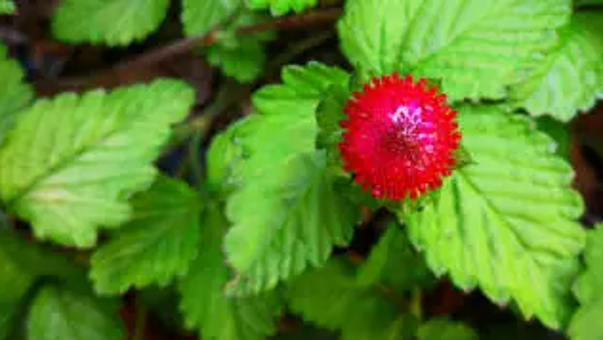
What's the distance from my viewpoint to the ripe red strawberry at pixel x=399, y=138? Report lengths in mm. Answer in JSON.
Answer:
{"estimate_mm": 124}
The ripe red strawberry at pixel x=399, y=138 width? Report lengths in mm. Answer in JSON.
Answer:
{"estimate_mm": 11}
